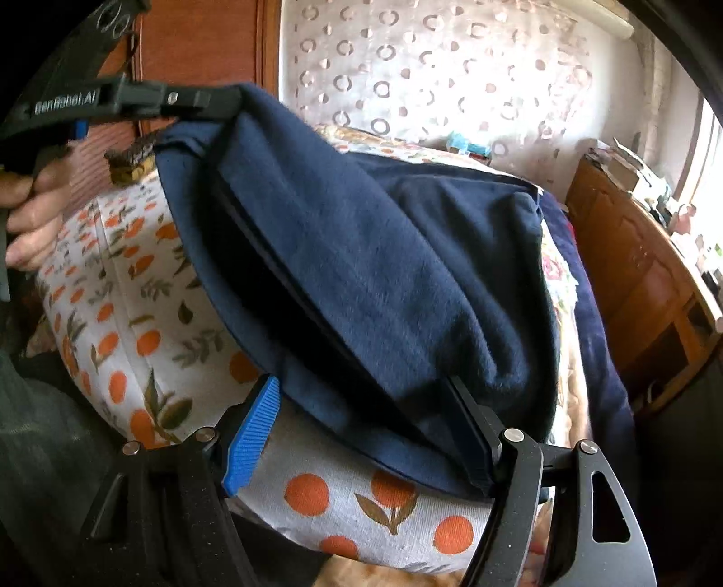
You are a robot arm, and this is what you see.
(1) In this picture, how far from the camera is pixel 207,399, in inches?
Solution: Approx. 5.4 in
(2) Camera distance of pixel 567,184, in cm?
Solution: Approx. 152.6 cm
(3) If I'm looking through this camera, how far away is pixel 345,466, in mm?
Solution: Approx. 125 mm
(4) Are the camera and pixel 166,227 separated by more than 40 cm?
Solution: Nope
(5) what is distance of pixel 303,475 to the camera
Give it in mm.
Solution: Approx. 120 mm
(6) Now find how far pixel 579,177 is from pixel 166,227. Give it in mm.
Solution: Approx. 2283 mm
